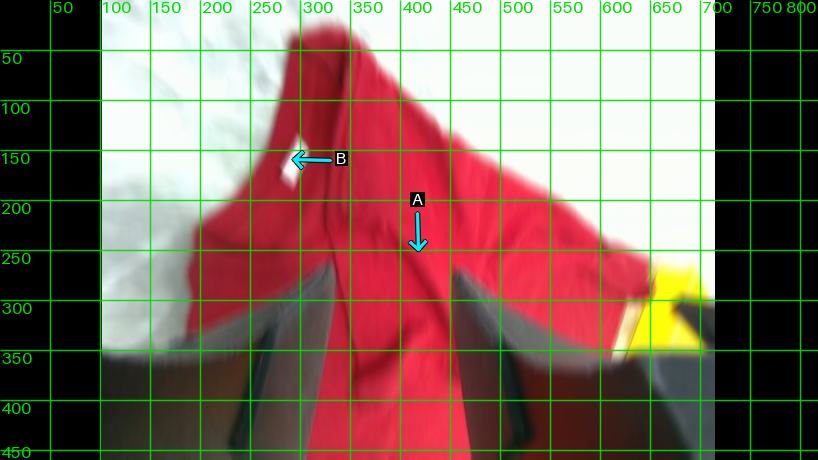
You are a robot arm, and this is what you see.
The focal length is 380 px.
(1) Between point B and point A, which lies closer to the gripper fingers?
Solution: Point B.
